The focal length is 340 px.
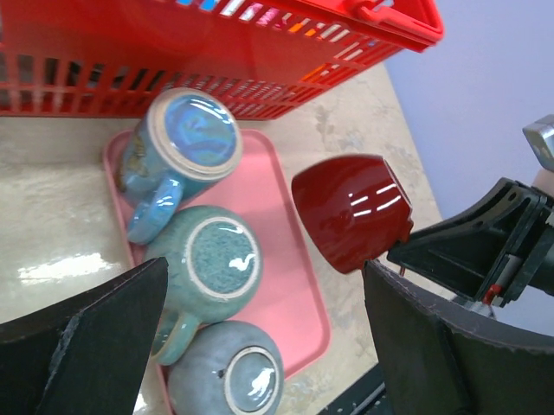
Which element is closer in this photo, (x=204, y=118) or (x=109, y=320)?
(x=109, y=320)

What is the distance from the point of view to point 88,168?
0.322 metres

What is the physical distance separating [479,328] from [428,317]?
12 millimetres

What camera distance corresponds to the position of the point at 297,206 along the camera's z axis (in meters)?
0.302

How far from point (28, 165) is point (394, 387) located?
1.091ft

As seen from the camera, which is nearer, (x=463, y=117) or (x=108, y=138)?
(x=108, y=138)

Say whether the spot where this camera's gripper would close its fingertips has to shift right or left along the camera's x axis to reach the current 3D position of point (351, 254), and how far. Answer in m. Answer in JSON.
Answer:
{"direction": "right", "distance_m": 0.069}

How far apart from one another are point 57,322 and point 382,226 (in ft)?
0.831

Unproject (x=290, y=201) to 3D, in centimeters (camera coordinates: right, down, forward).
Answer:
(1.1, -1.2, 46.1)

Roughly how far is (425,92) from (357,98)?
0.688ft

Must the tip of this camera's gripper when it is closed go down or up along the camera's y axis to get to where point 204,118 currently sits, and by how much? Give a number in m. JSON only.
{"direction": "up", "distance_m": 0.101}

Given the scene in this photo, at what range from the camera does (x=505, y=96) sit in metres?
0.650

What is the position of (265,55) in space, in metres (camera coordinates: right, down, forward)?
(-0.015, -0.134, 0.292)

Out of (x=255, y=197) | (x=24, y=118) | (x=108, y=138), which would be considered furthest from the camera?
(x=255, y=197)

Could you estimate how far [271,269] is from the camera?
0.419 meters

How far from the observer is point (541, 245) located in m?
0.251

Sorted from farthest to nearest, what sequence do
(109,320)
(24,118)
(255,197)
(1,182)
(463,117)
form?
1. (463,117)
2. (255,197)
3. (24,118)
4. (1,182)
5. (109,320)

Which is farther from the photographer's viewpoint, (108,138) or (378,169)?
(108,138)

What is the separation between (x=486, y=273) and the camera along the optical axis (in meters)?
0.279

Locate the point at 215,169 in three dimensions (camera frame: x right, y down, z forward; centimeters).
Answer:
(-5.4, -3.3, 27.2)

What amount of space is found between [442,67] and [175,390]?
2.552 feet

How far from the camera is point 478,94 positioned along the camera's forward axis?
0.685m

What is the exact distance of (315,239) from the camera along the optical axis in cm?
29.6

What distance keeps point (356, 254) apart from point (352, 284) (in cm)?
22.4

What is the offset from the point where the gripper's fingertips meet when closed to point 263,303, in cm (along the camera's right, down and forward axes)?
(-1.4, 8.5, 25.0)

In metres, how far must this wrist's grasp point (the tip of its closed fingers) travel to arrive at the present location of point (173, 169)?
0.141

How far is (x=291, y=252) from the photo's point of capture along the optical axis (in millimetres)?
444
